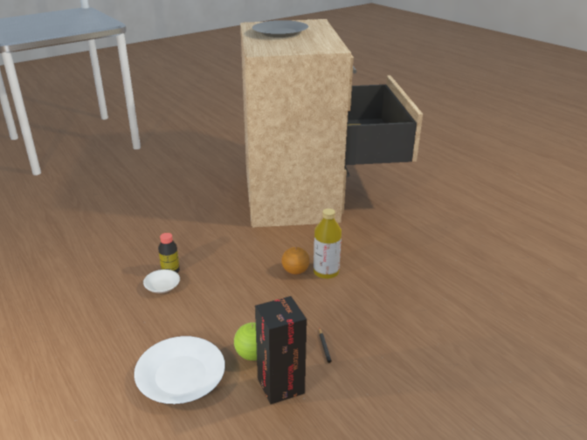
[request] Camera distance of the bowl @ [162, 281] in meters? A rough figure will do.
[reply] 1.4 m.
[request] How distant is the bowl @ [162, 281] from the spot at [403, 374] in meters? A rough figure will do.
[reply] 0.6 m.
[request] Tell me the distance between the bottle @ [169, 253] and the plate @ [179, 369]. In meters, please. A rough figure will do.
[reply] 0.3 m.
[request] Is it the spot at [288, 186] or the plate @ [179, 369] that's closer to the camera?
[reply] The plate @ [179, 369].
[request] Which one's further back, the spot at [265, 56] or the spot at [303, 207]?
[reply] The spot at [303, 207].
